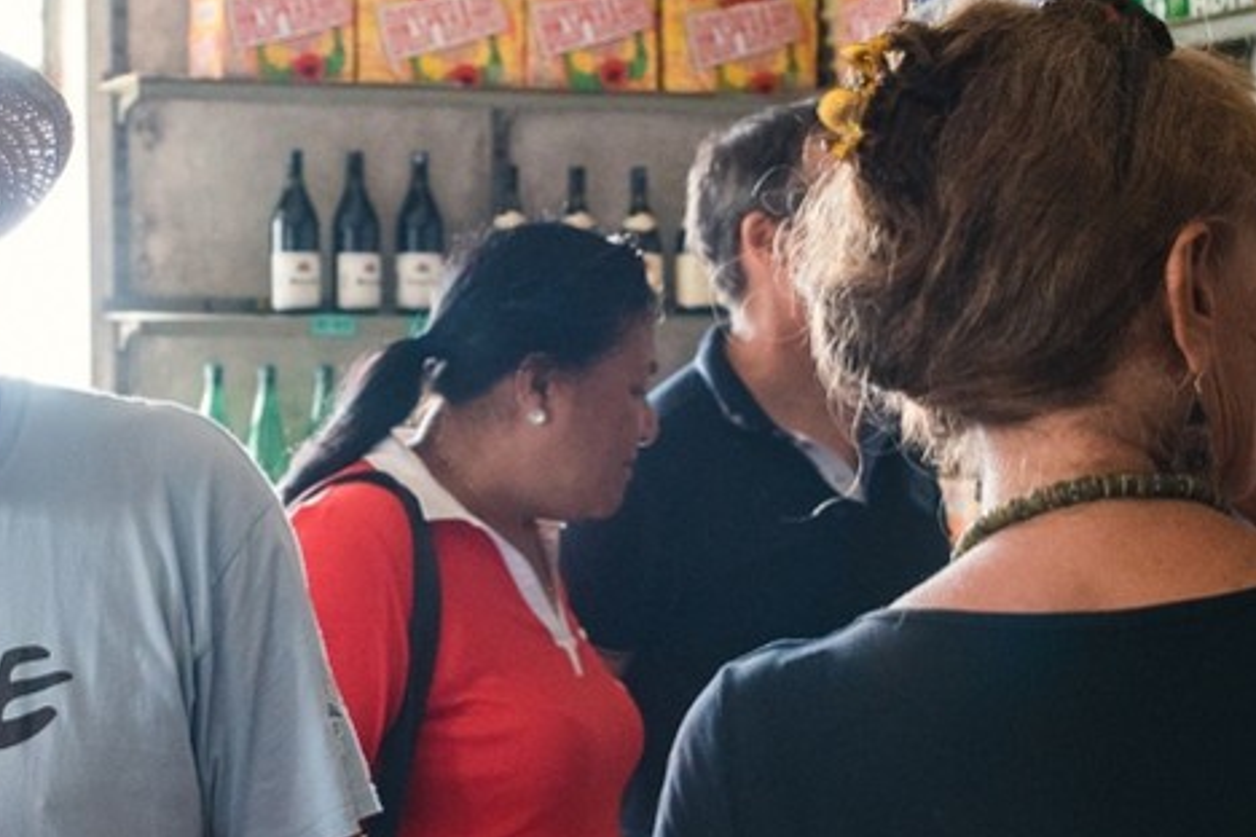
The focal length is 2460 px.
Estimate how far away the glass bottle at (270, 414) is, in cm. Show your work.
Edge pixels: (261, 365), (278, 478)
Actual size: about 25.8 cm
Size in pixels = sqrt((278 - 261)^2 + (478 - 365)^2) = 114 px
Depth = focal length * actual size / size in pixels = 2460 * 25.8 / 114 = 556.7 cm
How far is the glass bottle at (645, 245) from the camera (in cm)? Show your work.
Edge pixels: (629, 169), (664, 312)
Actual size: about 34.8 cm
Size in pixels = sqrt((664 - 629)^2 + (312 - 169)^2) = 147 px
Depth = focal length * actual size / size in pixels = 2460 * 34.8 / 147 = 582.4 cm
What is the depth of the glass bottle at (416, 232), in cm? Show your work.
Edge pixels: (422, 151), (418, 314)
Actual size: about 38.3 cm
Size in pixels = sqrt((422 - 418)^2 + (314 - 151)^2) = 163 px
Depth = focal length * actual size / size in pixels = 2460 * 38.3 / 163 = 578.0 cm
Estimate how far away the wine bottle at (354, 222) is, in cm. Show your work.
Edge pixels: (354, 151), (359, 313)
Actual size: about 37.8 cm
Size in pixels = sqrt((359 - 354)^2 + (313 - 151)^2) = 162 px
Depth = focal length * actual size / size in pixels = 2460 * 37.8 / 162 = 574.0 cm
